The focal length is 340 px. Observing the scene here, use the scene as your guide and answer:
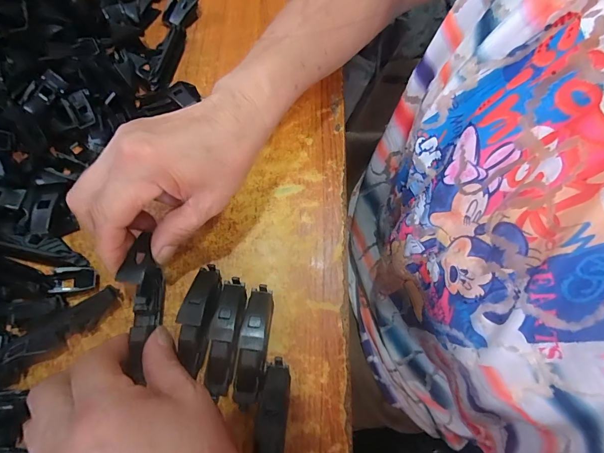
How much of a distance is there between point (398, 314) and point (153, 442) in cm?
24.8

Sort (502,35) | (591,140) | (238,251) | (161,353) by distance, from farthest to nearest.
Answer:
(238,251) → (161,353) → (502,35) → (591,140)

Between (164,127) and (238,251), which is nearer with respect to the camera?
(164,127)

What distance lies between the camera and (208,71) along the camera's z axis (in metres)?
0.344

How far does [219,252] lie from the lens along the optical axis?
10.89 inches

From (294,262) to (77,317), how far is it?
0.159 m

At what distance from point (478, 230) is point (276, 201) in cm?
15.6

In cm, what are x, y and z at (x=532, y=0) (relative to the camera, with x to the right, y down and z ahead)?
(11.4, -11.2, 16.9)

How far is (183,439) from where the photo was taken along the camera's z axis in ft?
0.567

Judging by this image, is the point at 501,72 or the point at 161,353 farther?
the point at 161,353

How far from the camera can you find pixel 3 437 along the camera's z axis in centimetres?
22.2

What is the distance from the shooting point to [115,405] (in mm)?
172

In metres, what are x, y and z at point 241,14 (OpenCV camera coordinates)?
(-0.067, -0.233, 0.378)

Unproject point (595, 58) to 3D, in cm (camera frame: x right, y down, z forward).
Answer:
(14.0, -8.1, 16.3)

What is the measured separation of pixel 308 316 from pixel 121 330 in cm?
13.9

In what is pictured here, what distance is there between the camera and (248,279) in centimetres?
26.9

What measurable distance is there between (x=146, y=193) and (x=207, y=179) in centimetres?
3.6

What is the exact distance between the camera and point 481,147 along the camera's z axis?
0.207 meters

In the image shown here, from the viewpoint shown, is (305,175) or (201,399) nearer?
(201,399)

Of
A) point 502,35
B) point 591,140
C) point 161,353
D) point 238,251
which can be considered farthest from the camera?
point 238,251

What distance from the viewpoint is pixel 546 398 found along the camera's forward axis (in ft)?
0.633

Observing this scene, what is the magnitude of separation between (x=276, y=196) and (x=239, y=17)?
223 millimetres

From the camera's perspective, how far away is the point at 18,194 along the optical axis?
0.874 feet
